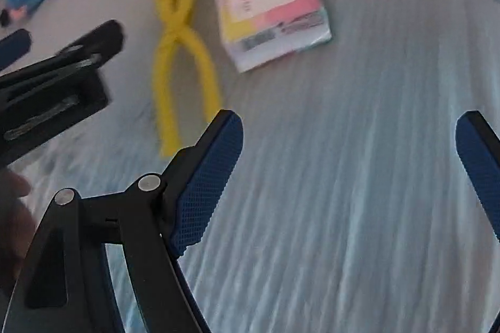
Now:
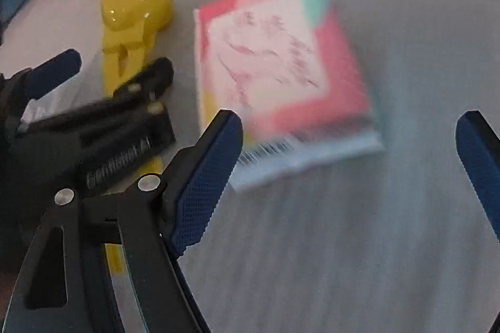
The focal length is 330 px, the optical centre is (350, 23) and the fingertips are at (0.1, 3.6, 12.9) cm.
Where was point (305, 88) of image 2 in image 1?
out of view
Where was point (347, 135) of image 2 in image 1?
[310, 28]
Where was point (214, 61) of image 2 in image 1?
out of view
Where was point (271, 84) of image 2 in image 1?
out of view
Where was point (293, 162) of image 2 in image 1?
[276, 49]
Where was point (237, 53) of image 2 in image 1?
out of view
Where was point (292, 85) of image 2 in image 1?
out of view
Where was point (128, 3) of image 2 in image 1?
out of view
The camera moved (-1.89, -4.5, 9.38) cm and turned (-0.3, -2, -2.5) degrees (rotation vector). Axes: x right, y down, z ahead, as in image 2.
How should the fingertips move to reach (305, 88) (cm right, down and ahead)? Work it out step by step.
Match in image 1: out of view, so can't triangulate
Depth by eye ≈ 12.6 cm
Right of the camera = (x - centre x) · depth / focal length = (305 - 350) · 12.6 / 330 = -1.7 cm
Down from the camera = (y - centre y) · depth / focal length = (88 - 23) · 12.6 / 330 = 2.5 cm
From the fingertips = (right, down, depth) - fingertips = (-1.7, 2.5, 12.6) - (0.1, 3.6, 12.9) = (-1.8, -1.1, -0.3) cm
If I closed now, would that point be between the fingertips? maybe
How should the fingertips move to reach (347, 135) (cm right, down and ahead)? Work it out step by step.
Match in image 1: (310, 28)
Lens distortion: small
With the camera's turn undone = (310, 28) rotated by (0.3, 2, 2.5) degrees = (322, 25)
Disparity in y = 25 - 135 = -110 px
Pixels from centre = 25 - 23 = 2 px
Depth = (focal length · move down - pixels from centre · move ahead) / disparity = (330 · (-4.5) - 2 · 9.38) / (-110) = (-1485 - 18.76) / (-110) = -1503.76 / (-110) = 13.7 cm
Right of the camera ≈ -0.1 cm
Down from the camera ≈ 4.8 cm
From the fingertips = (right, down, depth) - fingertips = (-0.1, 4.8, 13.7) - (0.1, 3.6, 12.9) = (-0.2, 1.2, 0.8) cm
If I closed now, would that point be between the fingertips? maybe
